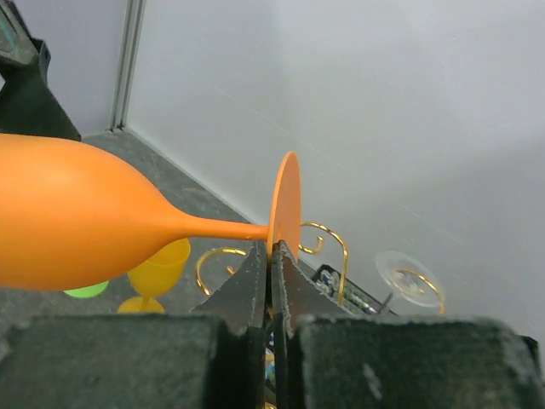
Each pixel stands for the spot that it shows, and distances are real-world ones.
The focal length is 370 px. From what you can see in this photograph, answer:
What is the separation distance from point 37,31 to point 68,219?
82.4 cm

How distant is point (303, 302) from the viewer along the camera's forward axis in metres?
0.09

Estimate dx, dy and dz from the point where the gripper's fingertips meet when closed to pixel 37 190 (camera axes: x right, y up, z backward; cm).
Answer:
(-9.7, 2.3, -0.3)

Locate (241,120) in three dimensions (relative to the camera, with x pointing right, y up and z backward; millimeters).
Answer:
(-73, 197, -864)

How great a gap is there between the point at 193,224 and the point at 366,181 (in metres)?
0.63

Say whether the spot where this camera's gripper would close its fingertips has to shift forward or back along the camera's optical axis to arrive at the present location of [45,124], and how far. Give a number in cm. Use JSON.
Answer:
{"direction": "forward", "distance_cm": 15.7}

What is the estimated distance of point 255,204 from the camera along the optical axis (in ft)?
3.01

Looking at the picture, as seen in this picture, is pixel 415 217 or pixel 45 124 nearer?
pixel 45 124

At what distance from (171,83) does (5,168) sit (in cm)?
84.8

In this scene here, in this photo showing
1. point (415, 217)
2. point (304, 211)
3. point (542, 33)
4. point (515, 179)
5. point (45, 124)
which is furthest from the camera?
point (304, 211)

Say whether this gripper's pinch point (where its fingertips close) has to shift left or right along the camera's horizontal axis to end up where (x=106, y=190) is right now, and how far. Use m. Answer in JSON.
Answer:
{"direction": "left", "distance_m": 0.072}

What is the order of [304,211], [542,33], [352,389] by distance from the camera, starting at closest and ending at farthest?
[352,389] → [542,33] → [304,211]

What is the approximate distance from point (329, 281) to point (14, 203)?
25.53 inches

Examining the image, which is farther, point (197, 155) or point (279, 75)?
point (197, 155)

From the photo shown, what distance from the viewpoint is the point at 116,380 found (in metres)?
0.03

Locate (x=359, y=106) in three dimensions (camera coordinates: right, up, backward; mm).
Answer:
(170, 190, -716)

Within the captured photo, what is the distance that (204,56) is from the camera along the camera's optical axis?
2.832 feet

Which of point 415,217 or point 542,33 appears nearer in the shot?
point 542,33

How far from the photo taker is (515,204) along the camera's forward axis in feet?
2.06

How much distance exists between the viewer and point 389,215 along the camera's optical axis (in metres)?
0.75

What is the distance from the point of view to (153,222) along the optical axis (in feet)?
0.55

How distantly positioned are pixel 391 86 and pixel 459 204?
0.821ft

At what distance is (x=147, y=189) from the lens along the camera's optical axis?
0.18 meters

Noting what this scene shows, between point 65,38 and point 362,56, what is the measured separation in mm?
653

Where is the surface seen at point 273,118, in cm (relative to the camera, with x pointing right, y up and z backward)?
(0.3, 19.2, -82.0)

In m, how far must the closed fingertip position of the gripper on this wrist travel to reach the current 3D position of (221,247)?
0.65

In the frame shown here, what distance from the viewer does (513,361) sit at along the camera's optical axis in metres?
0.03
